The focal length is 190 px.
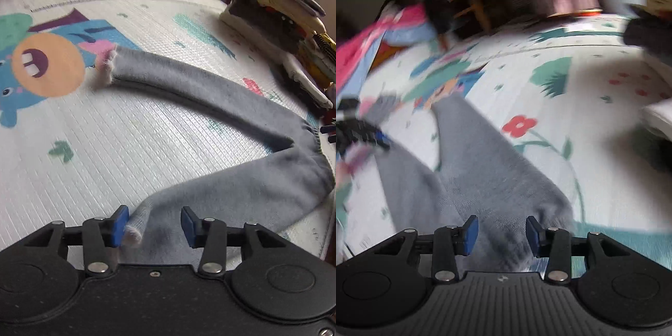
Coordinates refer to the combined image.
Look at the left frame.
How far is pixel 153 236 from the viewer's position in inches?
6.43

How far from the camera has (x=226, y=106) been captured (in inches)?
10.92

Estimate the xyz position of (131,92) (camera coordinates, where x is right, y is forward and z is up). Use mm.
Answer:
(-47, 233, 98)

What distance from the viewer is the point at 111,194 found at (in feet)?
0.573

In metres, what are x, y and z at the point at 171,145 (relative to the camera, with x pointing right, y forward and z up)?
(0.004, 0.224, 0.026)

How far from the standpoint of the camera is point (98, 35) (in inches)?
10.24

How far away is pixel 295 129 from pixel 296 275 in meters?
0.368

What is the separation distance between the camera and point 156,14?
37.5 centimetres

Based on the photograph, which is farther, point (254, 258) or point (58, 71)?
point (58, 71)

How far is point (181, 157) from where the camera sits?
223 millimetres

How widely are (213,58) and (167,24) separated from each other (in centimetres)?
14.0

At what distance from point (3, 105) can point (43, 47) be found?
0.125 m

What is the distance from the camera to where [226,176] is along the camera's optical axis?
211 mm

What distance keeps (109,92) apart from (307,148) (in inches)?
14.85

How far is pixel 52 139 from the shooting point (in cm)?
17.0

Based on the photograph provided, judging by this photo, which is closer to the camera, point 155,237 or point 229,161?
point 155,237

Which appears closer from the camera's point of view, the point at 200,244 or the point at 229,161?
the point at 200,244

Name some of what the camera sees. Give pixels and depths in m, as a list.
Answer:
- pale cuff (111, 63): 0.230 m
- patterned play mat (77, 155): 0.175 m
